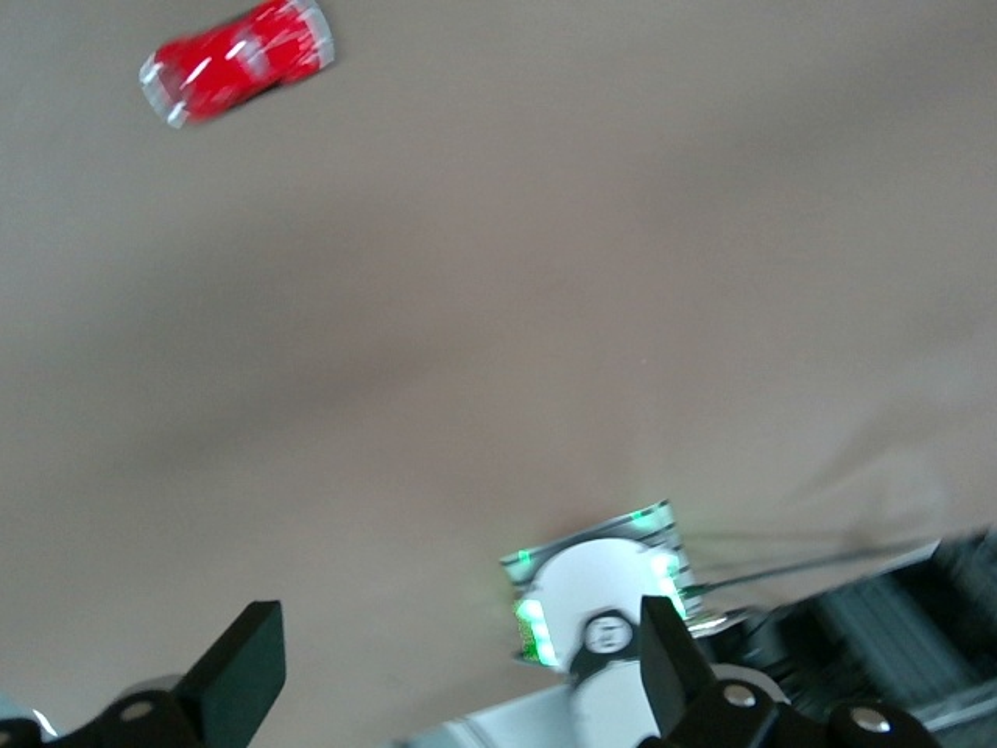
**Across and up/down, how far is the glossy red car at (203, 74) from where the TCP is pointing, in cm?**
left 18.8 and up 24.3

**Project the fingertip-to-glossy red car at (203, 74) vector onto the approach axis: how long is it, in cm? Leave out the unit.**
25.2

